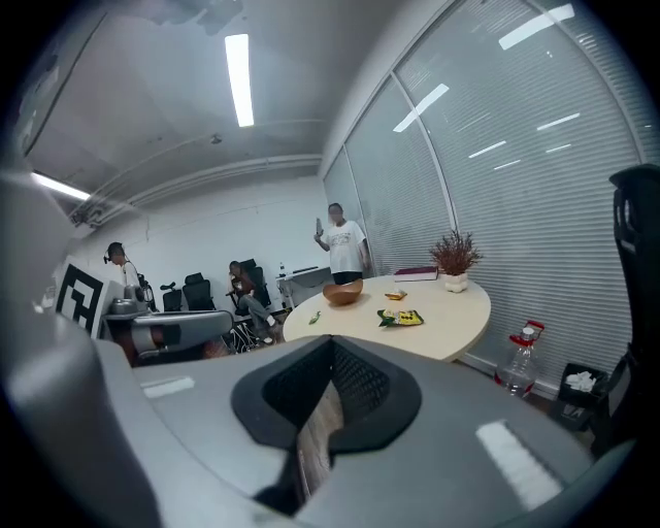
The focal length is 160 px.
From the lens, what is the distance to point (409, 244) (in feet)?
4.155

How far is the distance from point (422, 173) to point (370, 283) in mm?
895

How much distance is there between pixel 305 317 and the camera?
0.746m

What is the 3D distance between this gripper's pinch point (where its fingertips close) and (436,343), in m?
0.404

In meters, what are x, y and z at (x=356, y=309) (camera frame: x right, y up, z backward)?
(0.107, -0.229, -0.709)

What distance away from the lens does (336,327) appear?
579 mm

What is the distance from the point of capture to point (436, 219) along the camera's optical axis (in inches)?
37.89

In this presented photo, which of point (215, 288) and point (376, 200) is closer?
point (376, 200)

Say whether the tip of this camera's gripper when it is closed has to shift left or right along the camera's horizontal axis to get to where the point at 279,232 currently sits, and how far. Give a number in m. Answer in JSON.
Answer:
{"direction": "left", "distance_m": 0.996}

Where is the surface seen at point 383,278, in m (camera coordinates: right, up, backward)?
(0.382, -0.137, -1.168)

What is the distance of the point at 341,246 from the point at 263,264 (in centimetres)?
160.9

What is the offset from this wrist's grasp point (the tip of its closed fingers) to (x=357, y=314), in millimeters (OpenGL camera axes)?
(111, -179, -554)

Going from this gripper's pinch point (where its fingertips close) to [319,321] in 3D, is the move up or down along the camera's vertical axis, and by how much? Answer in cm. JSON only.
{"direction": "down", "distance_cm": 21.3}

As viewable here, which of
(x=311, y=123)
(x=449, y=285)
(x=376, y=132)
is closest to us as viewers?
(x=449, y=285)

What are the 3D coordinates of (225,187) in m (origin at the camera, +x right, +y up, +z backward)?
(-2.130, 1.459, -2.544)

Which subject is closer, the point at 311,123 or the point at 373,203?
the point at 373,203

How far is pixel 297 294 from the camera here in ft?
9.188

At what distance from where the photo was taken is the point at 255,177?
8.901 feet

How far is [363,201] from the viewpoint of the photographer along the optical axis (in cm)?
176.4

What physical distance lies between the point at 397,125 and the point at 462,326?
1.446m

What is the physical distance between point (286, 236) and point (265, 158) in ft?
4.687

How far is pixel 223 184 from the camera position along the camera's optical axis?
2.531 m

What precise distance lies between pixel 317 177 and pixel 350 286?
2.856 m

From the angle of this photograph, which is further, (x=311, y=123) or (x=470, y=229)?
(x=311, y=123)

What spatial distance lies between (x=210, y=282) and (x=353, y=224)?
2704 millimetres

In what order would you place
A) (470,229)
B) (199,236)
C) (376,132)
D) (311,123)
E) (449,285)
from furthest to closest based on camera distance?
(199,236) > (311,123) > (376,132) > (470,229) > (449,285)

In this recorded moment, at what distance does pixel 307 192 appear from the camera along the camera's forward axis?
2961mm
